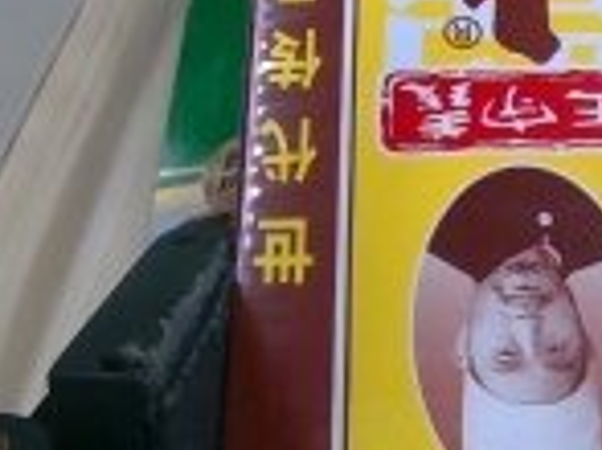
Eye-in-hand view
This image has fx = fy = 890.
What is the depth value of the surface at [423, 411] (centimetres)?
Somewhere near 7.3 cm.

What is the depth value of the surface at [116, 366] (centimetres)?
Somewhere near 6.5 cm.

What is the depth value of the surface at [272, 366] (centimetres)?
Somewhere near 7.7 cm.

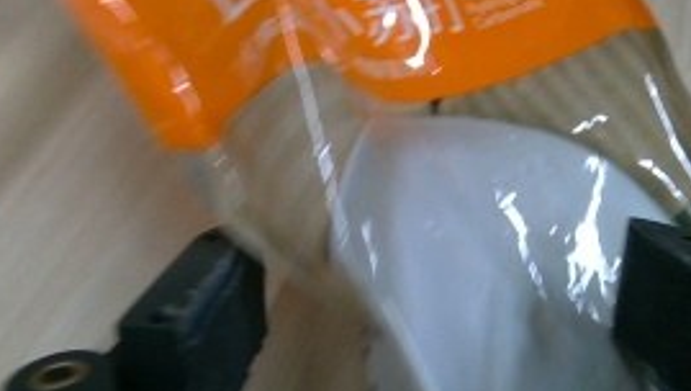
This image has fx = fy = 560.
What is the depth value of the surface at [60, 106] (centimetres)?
Somewhere near 13.3 cm.

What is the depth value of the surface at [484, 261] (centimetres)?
Somewhere near 8.6 cm.

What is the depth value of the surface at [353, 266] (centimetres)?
Somewhere near 8.0 cm.

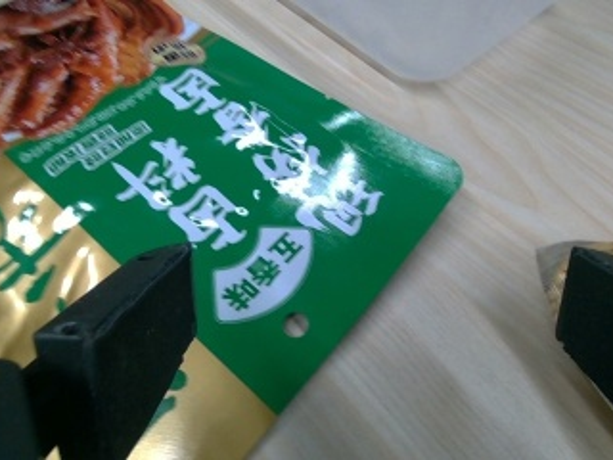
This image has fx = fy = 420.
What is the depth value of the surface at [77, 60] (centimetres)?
Somewhere near 18.1 cm.

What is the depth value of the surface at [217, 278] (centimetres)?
Somewhere near 13.5 cm.

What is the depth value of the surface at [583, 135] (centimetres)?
Somewhere near 17.5 cm.

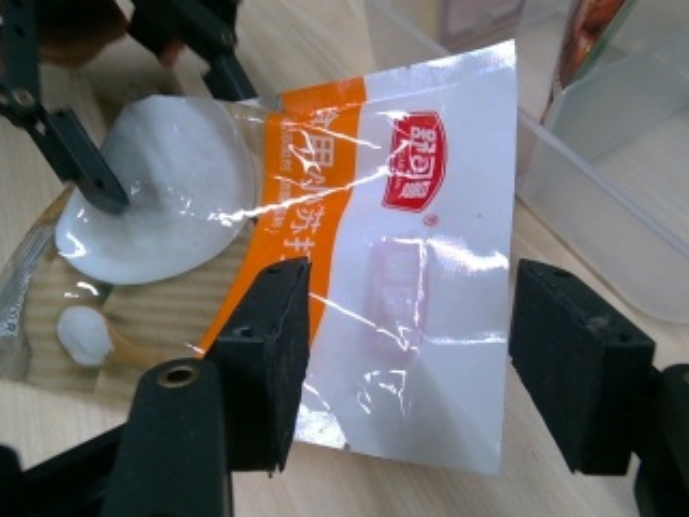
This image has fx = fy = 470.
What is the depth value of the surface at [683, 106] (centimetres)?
Somewhere near 22.8 cm.

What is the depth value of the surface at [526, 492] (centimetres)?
Somewhere near 14.9 cm.

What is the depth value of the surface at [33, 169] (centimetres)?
Somewhere near 25.6 cm.

